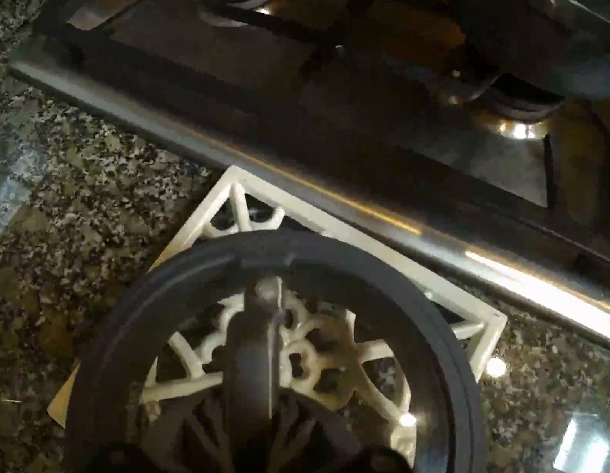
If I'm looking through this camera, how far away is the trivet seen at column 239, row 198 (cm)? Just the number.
21.2
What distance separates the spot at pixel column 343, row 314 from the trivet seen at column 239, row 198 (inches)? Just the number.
3.4
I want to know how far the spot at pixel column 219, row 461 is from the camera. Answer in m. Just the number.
0.077
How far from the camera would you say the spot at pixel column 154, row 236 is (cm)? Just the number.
22.1
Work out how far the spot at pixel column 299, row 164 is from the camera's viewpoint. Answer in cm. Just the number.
23.7
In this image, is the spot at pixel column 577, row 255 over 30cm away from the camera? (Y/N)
N
